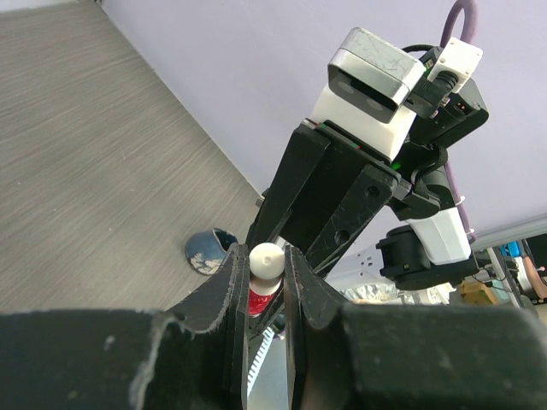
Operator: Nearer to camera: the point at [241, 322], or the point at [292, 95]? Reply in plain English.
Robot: The nearer one is the point at [241, 322].
